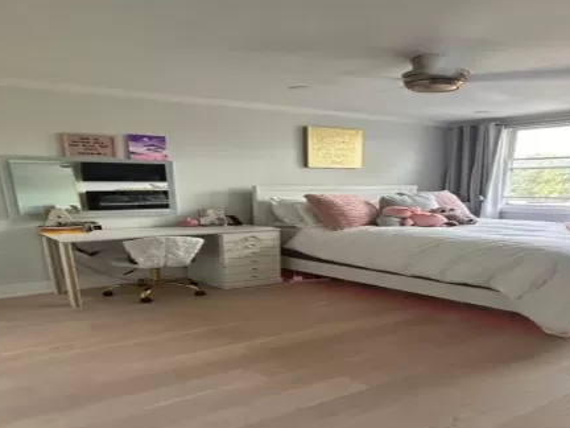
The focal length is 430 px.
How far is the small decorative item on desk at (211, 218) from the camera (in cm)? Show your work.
Endpoints: (197, 218), (227, 217)
True span ≈ 31.3 cm
Span in pixels = √((227 − 197)² + (218 − 217)²) = 30 px
Depth = focal length × true span ÷ span in pixels = 430 × 31.3 ÷ 30 = 448.6 cm
